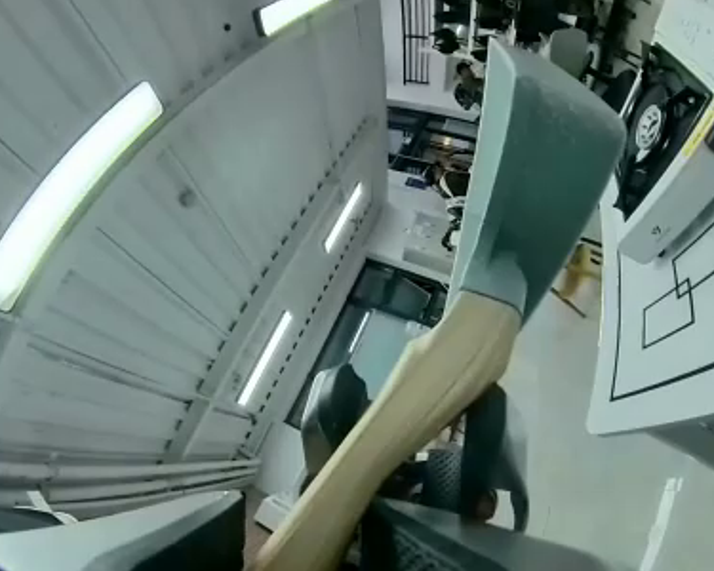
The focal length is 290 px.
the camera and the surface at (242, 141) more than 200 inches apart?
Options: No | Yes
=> No
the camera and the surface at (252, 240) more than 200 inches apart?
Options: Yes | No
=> No
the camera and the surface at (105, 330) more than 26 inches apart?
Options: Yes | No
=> Yes
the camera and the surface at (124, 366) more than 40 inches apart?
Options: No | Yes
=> Yes
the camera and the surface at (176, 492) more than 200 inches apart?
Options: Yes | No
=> No
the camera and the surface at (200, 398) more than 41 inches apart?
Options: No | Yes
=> Yes
